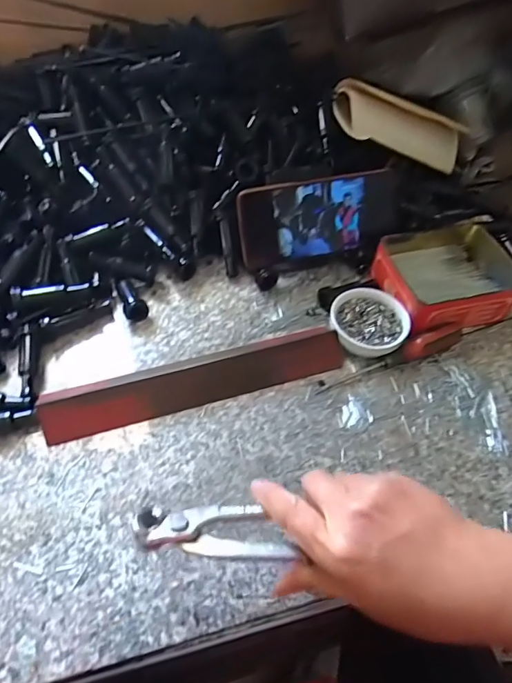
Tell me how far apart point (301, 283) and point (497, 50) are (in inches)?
16.71

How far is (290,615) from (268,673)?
68.4 centimetres

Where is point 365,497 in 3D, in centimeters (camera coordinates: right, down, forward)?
(6.1, 8.7, 26.3)

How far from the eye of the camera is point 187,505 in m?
0.354

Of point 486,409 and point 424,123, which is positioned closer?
point 486,409

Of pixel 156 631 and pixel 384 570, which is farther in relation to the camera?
pixel 156 631

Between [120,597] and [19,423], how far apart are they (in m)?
0.159

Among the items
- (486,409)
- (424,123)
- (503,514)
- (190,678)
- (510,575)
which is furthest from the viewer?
(190,678)

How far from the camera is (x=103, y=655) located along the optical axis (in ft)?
0.961

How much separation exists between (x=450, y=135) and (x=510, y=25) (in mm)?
139

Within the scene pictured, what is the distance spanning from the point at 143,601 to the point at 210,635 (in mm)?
50

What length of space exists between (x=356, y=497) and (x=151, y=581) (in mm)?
158

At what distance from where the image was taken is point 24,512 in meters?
0.343

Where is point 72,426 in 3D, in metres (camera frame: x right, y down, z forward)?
(-0.150, 0.069, 0.382)

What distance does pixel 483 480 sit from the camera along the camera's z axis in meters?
0.378

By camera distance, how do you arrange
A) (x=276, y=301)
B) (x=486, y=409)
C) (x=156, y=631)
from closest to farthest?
(x=156, y=631) < (x=486, y=409) < (x=276, y=301)

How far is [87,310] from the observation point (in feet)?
1.486

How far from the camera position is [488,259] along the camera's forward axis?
1.638ft

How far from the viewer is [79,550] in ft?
1.078

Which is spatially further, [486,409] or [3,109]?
[3,109]

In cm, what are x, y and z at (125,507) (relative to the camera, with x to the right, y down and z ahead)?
(-9.7, 12.4, 34.8)

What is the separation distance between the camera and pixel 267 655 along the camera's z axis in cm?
86.6

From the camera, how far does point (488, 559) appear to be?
9.49 inches
